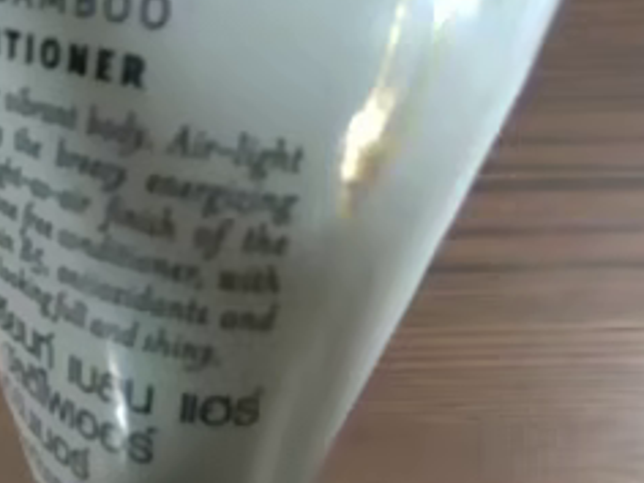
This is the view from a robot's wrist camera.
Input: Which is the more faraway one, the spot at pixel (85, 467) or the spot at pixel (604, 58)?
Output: spot at pixel (604, 58)
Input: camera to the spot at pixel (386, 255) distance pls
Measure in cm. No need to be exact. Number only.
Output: 6
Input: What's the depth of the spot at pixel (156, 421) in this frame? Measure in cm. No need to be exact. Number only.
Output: 6
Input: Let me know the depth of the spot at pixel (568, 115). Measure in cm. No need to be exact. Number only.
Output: 20
